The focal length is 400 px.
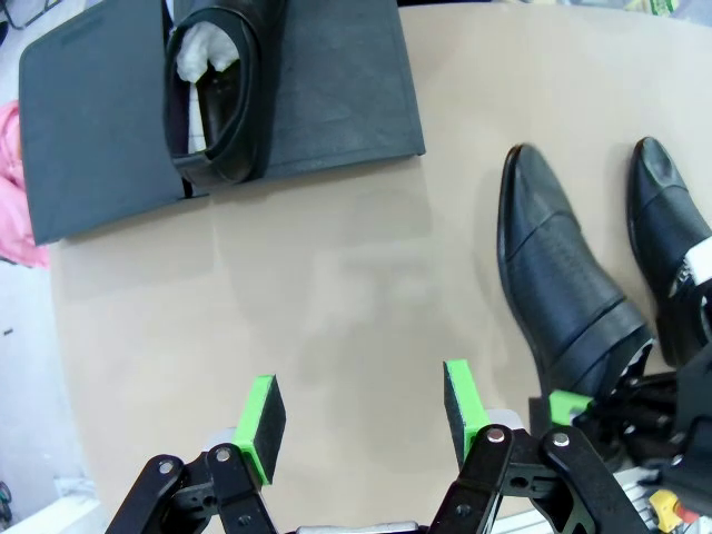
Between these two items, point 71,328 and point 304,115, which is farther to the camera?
point 71,328

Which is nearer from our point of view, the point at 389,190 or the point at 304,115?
the point at 304,115

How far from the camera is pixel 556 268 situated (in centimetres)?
26.3

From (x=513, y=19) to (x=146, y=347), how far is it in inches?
22.79

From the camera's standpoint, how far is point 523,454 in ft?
0.302

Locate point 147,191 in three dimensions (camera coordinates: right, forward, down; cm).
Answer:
(-20.1, 34.4, -7.8)

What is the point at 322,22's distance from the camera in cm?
31.5

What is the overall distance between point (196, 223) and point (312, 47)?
21.5cm

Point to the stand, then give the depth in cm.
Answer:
(333, 89), 32.9 cm

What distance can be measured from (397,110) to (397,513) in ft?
1.312

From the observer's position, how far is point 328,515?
15.01 inches

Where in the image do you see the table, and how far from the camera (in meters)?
[333,289], 0.395 meters

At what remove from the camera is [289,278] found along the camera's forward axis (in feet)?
1.305

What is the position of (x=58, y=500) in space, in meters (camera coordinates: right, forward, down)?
(-1.432, 1.318, 1.082)

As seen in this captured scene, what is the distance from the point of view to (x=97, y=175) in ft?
1.120

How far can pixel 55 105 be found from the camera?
325 millimetres

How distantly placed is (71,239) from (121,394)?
0.656 ft

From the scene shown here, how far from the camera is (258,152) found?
0.336 m
